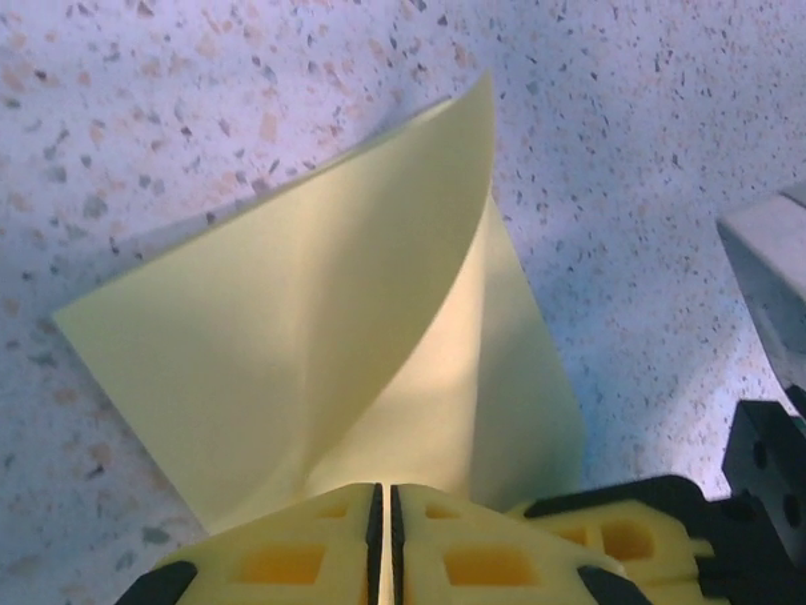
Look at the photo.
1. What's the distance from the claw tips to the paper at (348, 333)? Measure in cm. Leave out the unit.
3.7
